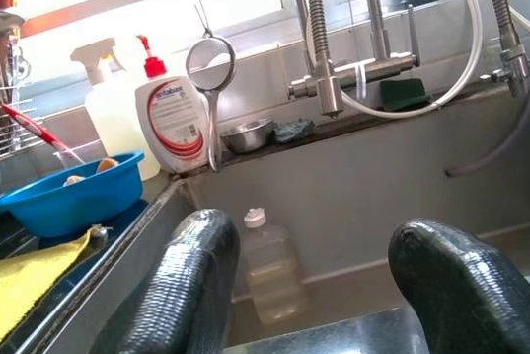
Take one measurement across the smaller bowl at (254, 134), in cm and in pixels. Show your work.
True size: about 7.2 cm
Opposite edges: (224, 143), (272, 130)
Apparent size = sqrt((272 - 224)^2 + (143 - 130)^2) = 50 px
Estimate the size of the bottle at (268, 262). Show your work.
True size: about 16.6 cm
Opposite edges: (253, 209), (285, 318)
Apparent size = sqrt((285 - 253)^2 + (318 - 209)^2) = 114 px
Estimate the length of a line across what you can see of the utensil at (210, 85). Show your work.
True size: about 18.8 cm
Opposite edges: (210, 36), (210, 166)
Apparent size = 166 - 36 = 130 px
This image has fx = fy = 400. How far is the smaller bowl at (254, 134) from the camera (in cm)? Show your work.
Distance from the camera = focal length * true size / apparent size = 400 * 7.2 / 50 = 57.6 cm
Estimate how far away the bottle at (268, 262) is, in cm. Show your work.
Distance from the camera = focal length * true size / apparent size = 400 * 16.6 / 114 = 58.2 cm
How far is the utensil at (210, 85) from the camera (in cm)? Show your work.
Distance from the camera = focal length * true size / apparent size = 400 * 18.8 / 130 = 57.8 cm
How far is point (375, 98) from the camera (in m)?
0.595
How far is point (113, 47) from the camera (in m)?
0.563
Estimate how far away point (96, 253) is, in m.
0.360
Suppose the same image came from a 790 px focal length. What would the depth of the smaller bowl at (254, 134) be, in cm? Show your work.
Distance from the camera = focal length * true size / apparent size = 790 * 7.2 / 50 = 113.8 cm
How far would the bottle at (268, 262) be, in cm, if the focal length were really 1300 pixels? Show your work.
Distance from the camera = focal length * true size / apparent size = 1300 * 16.6 / 114 = 189.3 cm
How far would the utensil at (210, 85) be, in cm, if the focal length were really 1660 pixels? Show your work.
Distance from the camera = focal length * true size / apparent size = 1660 * 18.8 / 130 = 240.1 cm
